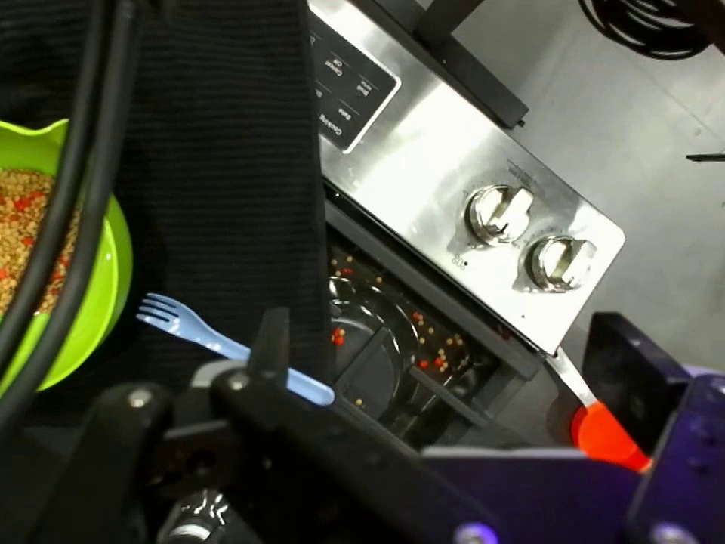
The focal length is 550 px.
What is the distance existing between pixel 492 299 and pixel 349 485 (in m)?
0.431

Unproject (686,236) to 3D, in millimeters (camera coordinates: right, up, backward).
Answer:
(863, 94, -1517)

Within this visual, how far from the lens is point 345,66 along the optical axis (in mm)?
468

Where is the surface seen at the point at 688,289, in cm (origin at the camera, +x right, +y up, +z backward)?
(88.1, -4.8, -154.2)

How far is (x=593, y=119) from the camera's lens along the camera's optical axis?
1445mm

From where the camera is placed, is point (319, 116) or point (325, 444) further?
point (319, 116)

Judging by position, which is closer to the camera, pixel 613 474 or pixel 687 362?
pixel 613 474

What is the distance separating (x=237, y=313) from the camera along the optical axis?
0.443m

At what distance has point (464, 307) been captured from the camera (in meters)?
0.474

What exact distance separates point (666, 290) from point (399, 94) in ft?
4.386

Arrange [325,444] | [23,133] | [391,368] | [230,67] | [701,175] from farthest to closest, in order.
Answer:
[701,175], [391,368], [230,67], [23,133], [325,444]

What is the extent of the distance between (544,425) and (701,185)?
1.181 meters

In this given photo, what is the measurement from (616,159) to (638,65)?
9.38 inches

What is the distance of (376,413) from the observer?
1.664 feet

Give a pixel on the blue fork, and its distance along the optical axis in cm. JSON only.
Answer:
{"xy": [195, 328], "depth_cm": 44.1}

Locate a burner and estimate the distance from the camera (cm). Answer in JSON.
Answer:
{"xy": [368, 370], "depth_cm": 49.8}

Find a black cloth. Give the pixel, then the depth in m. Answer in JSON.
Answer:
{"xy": [218, 165], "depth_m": 0.421}

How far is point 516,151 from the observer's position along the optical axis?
0.504m

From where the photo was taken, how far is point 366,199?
1.535 ft

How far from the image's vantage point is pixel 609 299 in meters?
1.530
